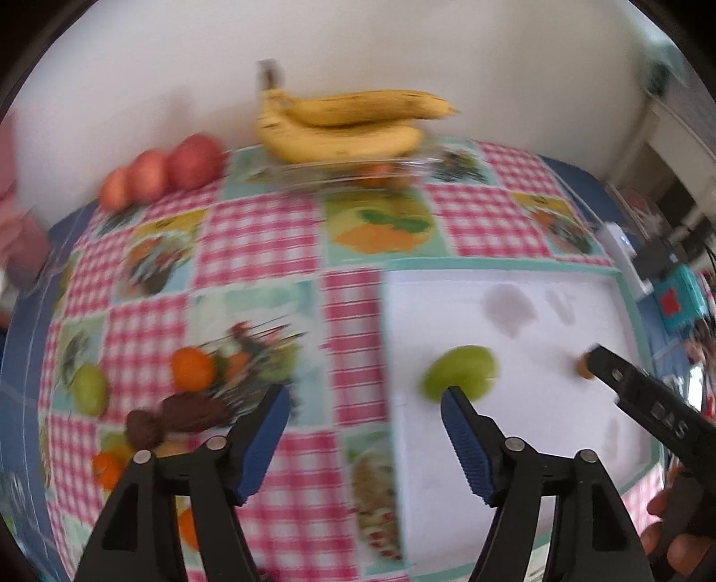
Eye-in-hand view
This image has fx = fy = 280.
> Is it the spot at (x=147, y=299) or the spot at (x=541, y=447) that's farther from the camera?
spot at (x=147, y=299)
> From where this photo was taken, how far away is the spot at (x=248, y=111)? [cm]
27.8
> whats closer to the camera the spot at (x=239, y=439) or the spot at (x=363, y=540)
spot at (x=239, y=439)
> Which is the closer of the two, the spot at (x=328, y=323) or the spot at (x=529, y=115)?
spot at (x=328, y=323)
